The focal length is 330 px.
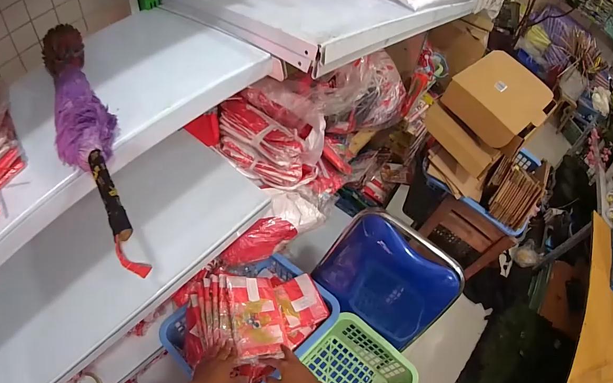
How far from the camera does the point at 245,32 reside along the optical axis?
453mm

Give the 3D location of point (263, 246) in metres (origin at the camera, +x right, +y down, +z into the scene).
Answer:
(-0.102, 0.135, 0.776)

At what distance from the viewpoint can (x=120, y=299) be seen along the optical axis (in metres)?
0.522

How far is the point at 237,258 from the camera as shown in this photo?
0.762 m

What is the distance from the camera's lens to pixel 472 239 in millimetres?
1061

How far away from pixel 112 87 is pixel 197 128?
417 millimetres

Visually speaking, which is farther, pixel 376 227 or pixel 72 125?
pixel 376 227

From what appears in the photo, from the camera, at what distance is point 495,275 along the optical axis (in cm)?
162.6

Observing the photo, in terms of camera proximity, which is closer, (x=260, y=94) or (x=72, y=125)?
(x=72, y=125)

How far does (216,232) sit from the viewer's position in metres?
0.629

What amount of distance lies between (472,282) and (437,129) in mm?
1230

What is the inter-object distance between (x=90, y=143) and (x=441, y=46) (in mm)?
1451

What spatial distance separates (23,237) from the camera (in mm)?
247

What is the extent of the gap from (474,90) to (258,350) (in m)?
0.894

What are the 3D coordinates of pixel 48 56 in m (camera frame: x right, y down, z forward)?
(-0.377, -0.213, 0.341)

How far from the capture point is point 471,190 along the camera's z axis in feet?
3.062

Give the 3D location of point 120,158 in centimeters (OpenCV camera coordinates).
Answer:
(-20.7, -3.9, 32.1)

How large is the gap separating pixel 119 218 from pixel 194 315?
568mm

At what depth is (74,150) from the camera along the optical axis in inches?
10.15

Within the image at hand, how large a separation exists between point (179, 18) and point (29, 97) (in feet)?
0.980
